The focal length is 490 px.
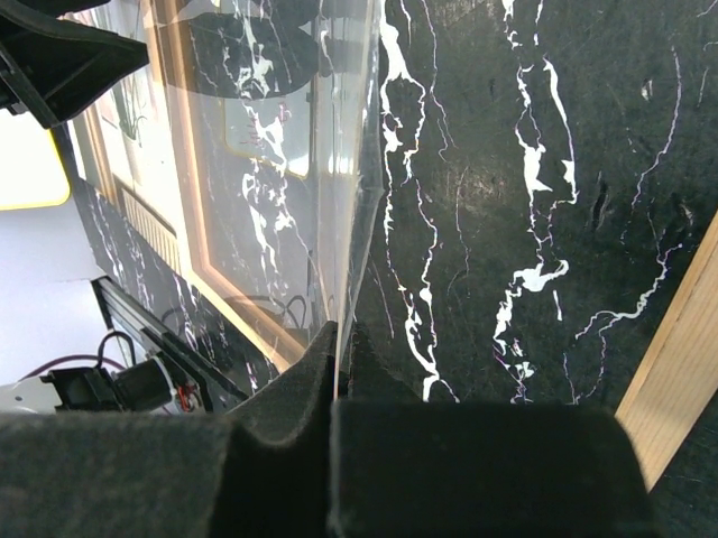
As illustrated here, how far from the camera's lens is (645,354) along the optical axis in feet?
0.479

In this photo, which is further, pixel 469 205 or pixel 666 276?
pixel 469 205

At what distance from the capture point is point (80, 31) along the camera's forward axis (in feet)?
0.939

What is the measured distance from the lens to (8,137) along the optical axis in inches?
23.78

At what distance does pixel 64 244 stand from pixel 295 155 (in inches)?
27.12

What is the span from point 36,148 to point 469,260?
63.1cm

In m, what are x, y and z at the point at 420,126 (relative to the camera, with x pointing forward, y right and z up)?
(0.189, 0.024, 0.055)

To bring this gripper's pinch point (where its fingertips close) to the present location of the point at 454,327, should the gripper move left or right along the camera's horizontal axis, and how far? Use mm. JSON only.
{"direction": "right", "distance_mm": 47}

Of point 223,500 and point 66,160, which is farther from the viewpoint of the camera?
point 66,160

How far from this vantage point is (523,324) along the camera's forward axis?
183mm

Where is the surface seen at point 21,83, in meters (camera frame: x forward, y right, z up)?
(0.280, -0.193, 0.106)

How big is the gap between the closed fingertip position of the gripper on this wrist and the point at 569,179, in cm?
8.5

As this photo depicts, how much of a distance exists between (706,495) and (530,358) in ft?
0.225

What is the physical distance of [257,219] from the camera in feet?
1.028

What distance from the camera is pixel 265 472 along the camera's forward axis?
0.148 feet

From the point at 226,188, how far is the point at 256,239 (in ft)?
0.140

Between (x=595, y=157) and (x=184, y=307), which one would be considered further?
(x=184, y=307)

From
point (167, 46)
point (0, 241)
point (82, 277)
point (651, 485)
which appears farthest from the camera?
point (82, 277)

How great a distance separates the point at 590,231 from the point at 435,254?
68 millimetres

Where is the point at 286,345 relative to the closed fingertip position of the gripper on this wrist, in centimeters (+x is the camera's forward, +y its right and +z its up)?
(17.5, -4.3, -3.2)

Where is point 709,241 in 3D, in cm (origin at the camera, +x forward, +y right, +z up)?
(12.2, 9.0, 0.7)

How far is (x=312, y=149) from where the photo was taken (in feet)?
0.803

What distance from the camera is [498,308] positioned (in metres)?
0.190

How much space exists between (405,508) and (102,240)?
0.760 m

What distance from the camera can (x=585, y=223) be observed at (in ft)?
0.496

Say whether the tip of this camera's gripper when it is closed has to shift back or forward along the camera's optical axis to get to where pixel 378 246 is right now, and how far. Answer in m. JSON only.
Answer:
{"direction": "forward", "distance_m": 0.083}

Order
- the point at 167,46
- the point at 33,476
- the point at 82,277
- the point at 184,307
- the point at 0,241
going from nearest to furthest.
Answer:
the point at 33,476, the point at 167,46, the point at 184,307, the point at 0,241, the point at 82,277
